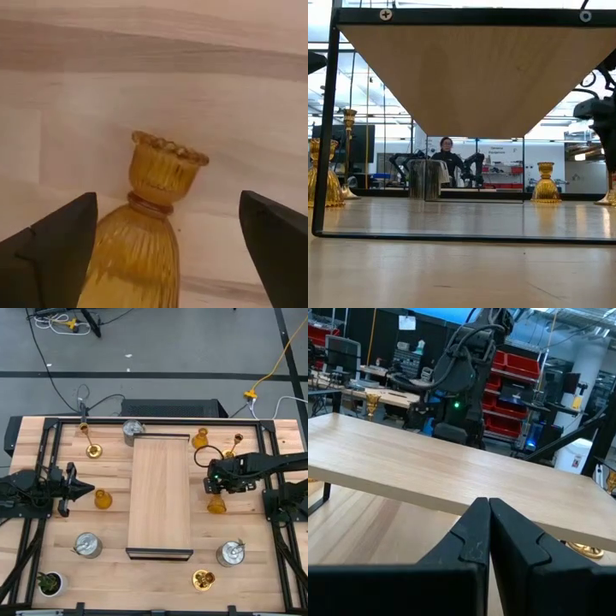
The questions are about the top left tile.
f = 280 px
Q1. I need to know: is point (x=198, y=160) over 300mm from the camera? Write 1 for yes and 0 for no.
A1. 0

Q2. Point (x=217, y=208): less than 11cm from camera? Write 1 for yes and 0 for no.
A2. 0

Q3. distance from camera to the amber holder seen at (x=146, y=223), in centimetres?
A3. Depth: 14cm.

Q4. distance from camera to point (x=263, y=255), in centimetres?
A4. Maybe 9cm.

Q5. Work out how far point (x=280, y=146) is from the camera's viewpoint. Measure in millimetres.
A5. Roughly 150mm from the viewpoint.

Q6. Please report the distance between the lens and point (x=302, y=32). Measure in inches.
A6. 5in, roughly.

